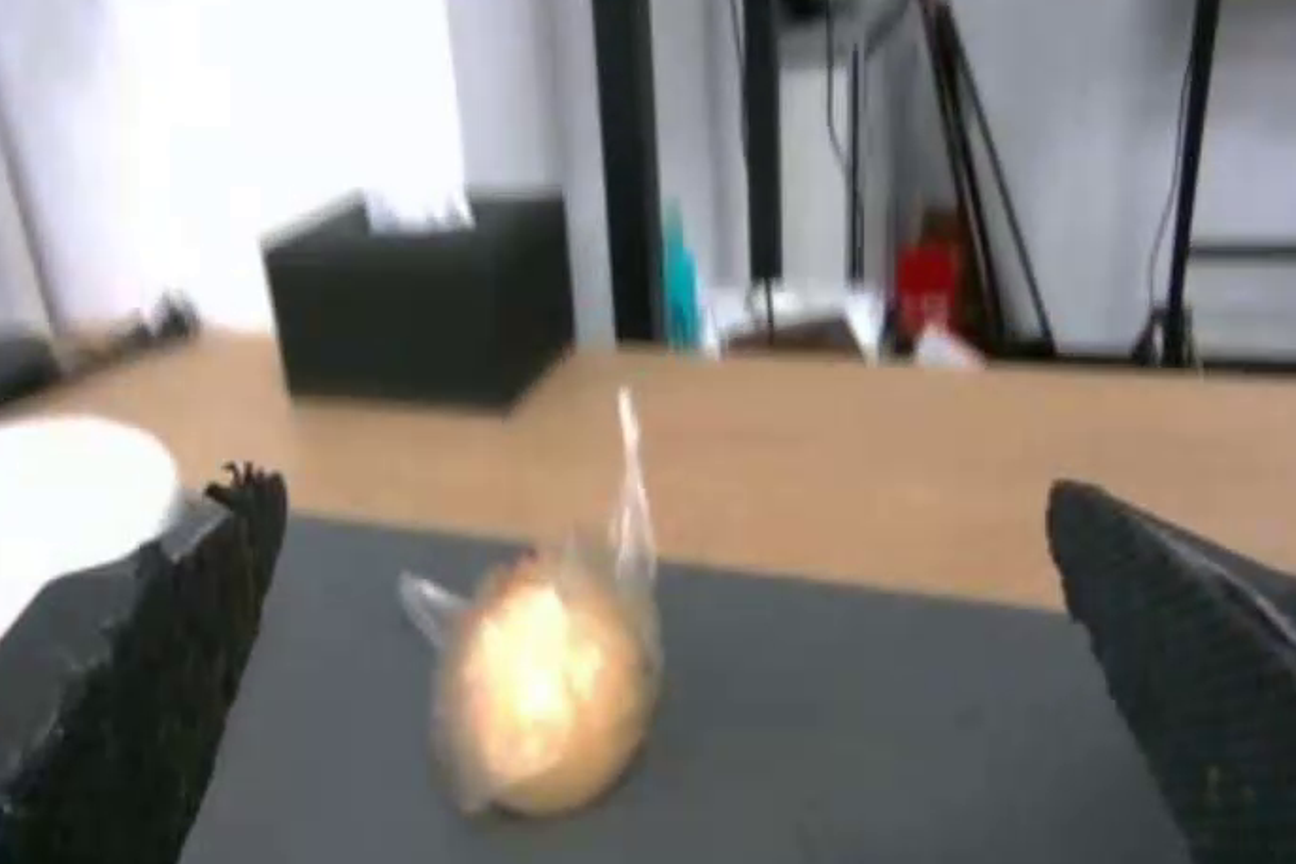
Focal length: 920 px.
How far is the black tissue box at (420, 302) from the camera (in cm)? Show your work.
Physical size ≈ 22.2 cm
Edge pixels: (274, 307), (570, 298)
Size in the image = sqrt((570 - 274)^2 + (307 - 298)^2) = 296 px
Depth = focal length * physical size / size in the image = 920 * 22.2 / 296 = 69.0 cm
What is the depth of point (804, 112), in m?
1.674
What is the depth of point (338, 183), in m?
0.794
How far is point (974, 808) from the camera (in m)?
0.323
